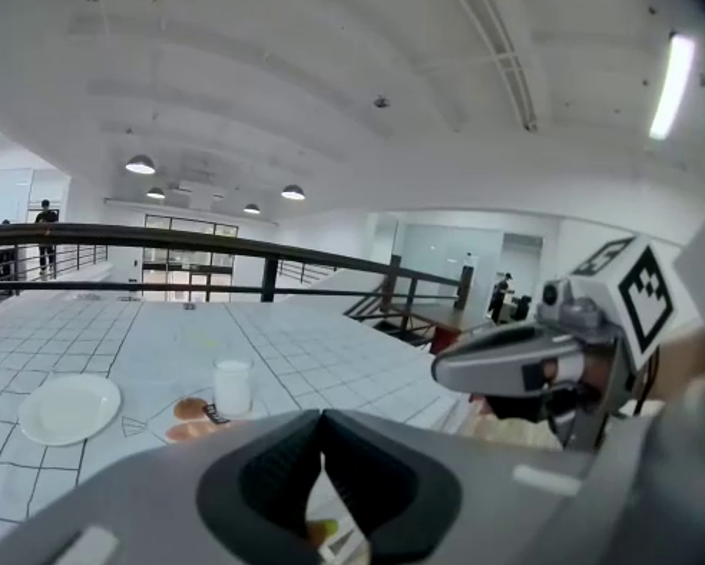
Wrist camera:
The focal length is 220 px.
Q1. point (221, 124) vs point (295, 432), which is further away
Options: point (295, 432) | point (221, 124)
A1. point (221, 124)

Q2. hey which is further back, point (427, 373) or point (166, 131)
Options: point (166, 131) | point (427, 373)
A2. point (166, 131)

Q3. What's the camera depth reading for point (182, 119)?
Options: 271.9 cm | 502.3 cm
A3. 271.9 cm

